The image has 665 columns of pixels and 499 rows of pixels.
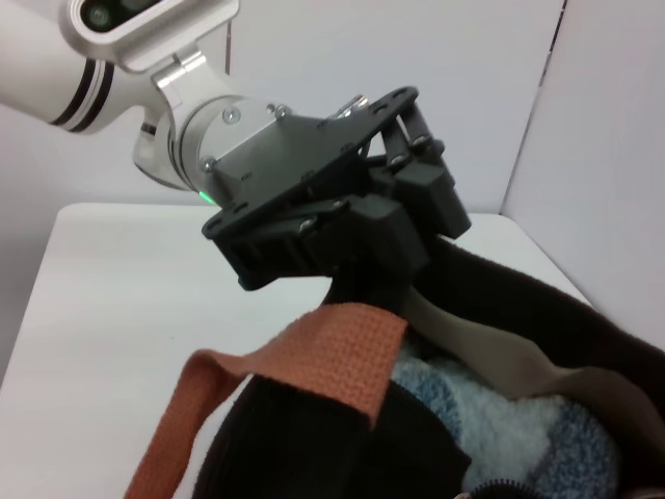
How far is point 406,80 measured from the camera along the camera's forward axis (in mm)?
778

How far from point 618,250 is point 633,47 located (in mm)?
219

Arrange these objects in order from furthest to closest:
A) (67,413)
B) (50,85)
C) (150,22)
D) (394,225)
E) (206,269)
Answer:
(206,269) → (67,413) → (50,85) → (150,22) → (394,225)

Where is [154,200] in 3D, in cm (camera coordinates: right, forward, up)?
(-23.0, 78.5, 6.3)

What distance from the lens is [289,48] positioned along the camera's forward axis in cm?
72.9

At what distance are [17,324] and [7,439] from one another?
0.43 metres

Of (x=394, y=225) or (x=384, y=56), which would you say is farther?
(x=384, y=56)

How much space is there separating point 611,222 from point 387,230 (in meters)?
0.62

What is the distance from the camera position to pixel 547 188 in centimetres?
82.9

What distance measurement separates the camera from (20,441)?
454 mm

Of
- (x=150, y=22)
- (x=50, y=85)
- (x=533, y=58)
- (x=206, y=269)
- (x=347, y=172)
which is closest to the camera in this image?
(x=347, y=172)

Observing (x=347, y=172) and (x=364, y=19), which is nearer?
(x=347, y=172)

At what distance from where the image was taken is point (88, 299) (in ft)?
1.98

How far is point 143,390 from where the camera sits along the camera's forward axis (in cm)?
51.4

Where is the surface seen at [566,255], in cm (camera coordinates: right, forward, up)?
(28.5, 79.2, -0.5)

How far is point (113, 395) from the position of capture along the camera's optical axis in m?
0.51

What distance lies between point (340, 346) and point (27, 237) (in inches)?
28.26

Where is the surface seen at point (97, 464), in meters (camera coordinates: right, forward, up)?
(-0.170, 0.447, -0.150)

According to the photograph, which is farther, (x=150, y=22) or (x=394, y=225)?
(x=150, y=22)

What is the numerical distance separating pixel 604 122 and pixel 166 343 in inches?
21.16

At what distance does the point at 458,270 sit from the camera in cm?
20.9

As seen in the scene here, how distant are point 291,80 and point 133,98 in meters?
0.42

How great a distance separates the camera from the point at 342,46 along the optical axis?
2.428 feet
